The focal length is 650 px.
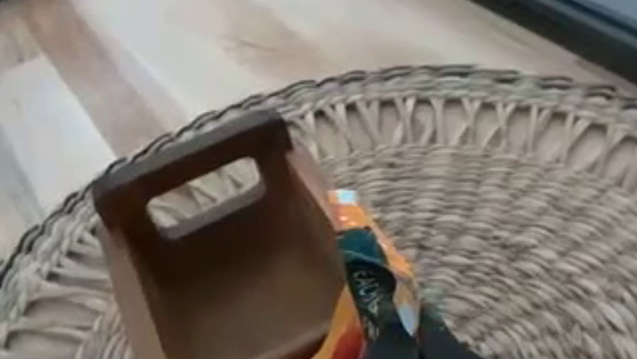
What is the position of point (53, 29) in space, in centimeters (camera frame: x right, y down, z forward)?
(-18.0, -10.1, 46.2)

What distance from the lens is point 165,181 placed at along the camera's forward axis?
0.728ft

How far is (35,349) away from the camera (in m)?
0.258

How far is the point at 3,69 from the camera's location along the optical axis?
0.431m

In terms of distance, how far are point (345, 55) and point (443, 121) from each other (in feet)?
0.284

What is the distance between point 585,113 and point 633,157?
0.110ft

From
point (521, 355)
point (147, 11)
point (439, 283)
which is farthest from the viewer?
point (147, 11)

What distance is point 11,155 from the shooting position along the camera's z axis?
0.361 meters

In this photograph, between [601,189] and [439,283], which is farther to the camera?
[601,189]

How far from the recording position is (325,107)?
13.18 inches

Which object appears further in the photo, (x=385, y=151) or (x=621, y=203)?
(x=385, y=151)

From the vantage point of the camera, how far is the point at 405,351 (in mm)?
91

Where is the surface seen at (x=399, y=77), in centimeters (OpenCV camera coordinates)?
(4.3, -5.3, 34.6)

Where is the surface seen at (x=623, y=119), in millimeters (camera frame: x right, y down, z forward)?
(140, -27, 294)

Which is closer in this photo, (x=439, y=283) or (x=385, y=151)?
(x=439, y=283)

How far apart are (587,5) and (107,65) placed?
0.282 meters

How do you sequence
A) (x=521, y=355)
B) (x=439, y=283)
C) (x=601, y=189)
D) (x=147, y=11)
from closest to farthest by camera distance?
(x=521, y=355)
(x=439, y=283)
(x=601, y=189)
(x=147, y=11)

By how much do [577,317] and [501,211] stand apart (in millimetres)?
58

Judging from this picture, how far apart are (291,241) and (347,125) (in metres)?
0.093

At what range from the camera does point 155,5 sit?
0.463 m

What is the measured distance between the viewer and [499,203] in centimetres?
27.1

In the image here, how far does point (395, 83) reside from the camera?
343mm
